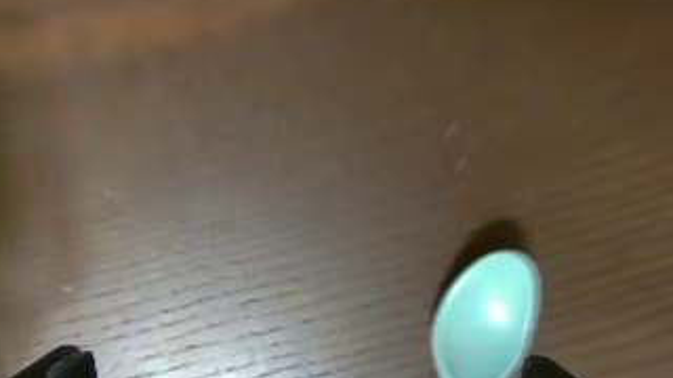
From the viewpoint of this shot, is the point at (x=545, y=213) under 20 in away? yep
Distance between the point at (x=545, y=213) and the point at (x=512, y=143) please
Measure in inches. approximately 1.1 in
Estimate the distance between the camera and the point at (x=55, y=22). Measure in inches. approximately 8.6 in
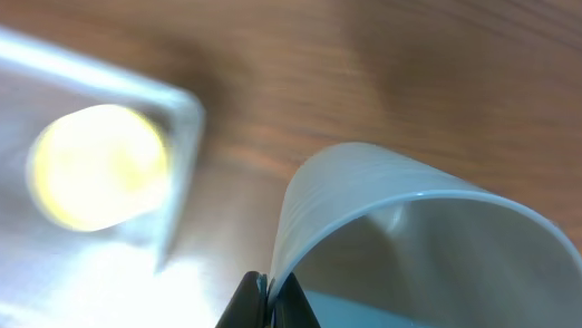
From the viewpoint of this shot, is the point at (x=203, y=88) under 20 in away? yep
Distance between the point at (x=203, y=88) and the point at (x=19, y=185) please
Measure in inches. approximately 7.8 in
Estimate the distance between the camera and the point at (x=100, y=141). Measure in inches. approximately 9.4 in
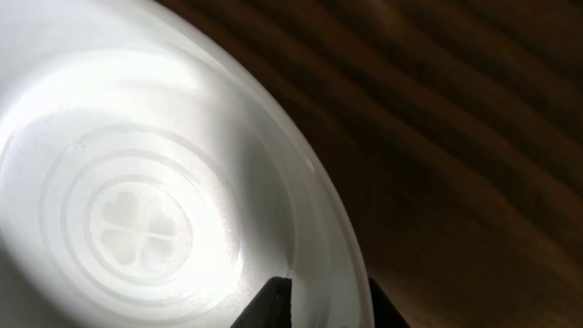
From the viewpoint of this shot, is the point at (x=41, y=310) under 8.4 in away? yep
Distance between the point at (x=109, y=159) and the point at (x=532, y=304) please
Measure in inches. approximately 4.7 in
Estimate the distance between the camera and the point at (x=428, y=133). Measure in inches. approximately 3.8 in
